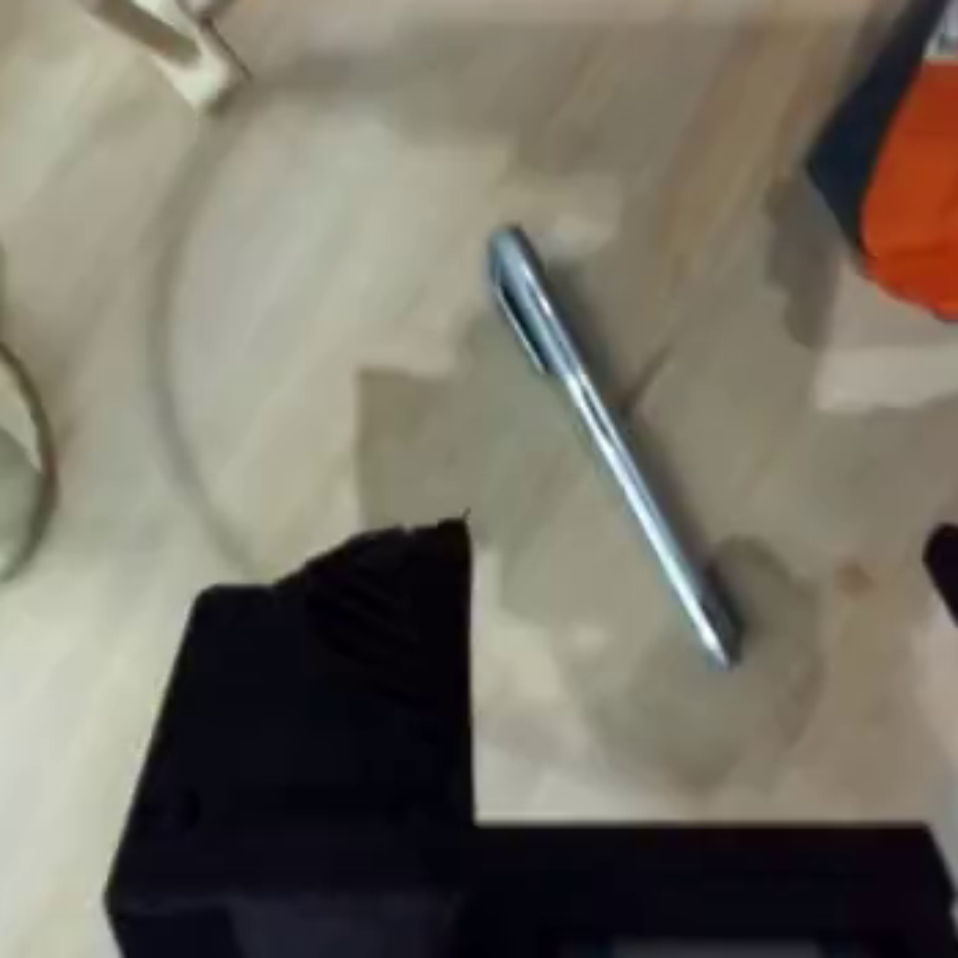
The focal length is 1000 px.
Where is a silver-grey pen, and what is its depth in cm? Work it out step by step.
Pixel: (516, 268)
Opposite edges: (493, 234), (726, 665)
Span in the image = √((726 - 493)² + (665 - 234)²) = 490 px
Actual span ≈ 14.0 cm
Depth = focal length × actual span / span in the image = 1000 × 14.0 / 490 = 28.6 cm
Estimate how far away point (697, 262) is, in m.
0.28
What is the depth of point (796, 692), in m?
0.30
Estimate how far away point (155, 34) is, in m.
0.24
